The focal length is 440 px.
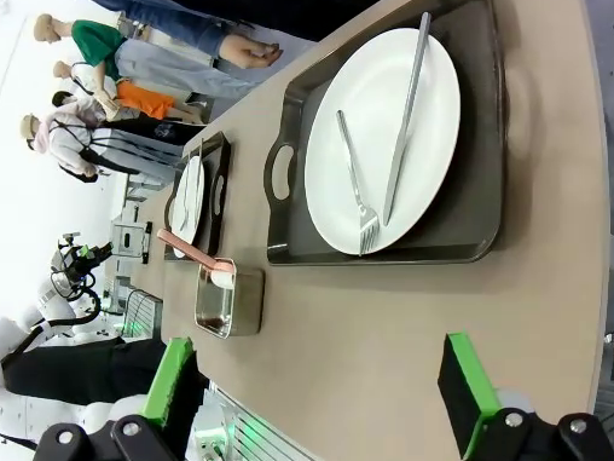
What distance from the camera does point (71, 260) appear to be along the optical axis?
3.832 ft

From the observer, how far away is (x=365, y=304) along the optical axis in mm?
477

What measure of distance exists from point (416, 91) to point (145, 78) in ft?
7.672

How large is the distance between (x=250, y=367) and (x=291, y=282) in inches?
7.11

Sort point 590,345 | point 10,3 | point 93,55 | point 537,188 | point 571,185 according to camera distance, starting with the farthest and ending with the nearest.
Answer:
1. point 10,3
2. point 93,55
3. point 537,188
4. point 571,185
5. point 590,345

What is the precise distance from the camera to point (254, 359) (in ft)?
2.252

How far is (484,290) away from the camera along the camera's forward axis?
1.135ft

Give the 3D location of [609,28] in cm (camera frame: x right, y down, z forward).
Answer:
(87.7, -59.6, 96.5)

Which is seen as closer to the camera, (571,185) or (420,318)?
(571,185)

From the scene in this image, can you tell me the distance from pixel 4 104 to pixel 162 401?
5410 millimetres

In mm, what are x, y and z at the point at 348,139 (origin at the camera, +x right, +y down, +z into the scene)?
(51, -112, 534)

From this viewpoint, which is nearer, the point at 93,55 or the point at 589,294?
the point at 589,294

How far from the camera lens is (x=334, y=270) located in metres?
0.538

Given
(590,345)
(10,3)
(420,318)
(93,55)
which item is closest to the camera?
(590,345)

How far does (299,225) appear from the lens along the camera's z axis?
626 mm

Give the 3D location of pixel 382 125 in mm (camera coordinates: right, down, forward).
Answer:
(86, -120, 486)

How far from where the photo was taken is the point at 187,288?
104.6 cm

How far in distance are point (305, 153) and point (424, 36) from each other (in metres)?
0.274

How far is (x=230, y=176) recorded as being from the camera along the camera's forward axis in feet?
2.979

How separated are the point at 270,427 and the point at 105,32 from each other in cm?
223.6

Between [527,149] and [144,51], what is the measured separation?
7.992 ft

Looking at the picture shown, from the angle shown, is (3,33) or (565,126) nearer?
(565,126)

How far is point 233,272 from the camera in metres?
0.658
